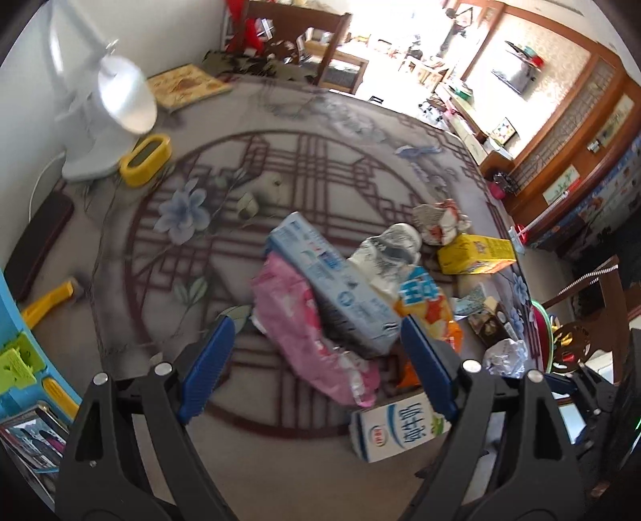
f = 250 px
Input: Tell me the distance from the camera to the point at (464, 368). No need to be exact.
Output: It's roughly 7cm from the lens.
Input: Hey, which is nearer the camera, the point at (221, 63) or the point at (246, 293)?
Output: The point at (246, 293) sits closer.
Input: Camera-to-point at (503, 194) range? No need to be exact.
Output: Looks like 200cm.
